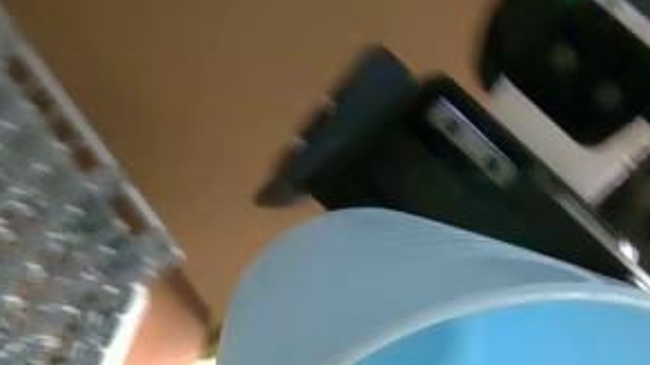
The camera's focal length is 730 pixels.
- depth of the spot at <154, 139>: 89.7 cm
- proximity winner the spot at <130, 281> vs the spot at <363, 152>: the spot at <363, 152>
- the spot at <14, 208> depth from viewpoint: 70.1 cm
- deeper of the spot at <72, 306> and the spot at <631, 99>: the spot at <72, 306>
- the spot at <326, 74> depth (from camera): 84.0 cm
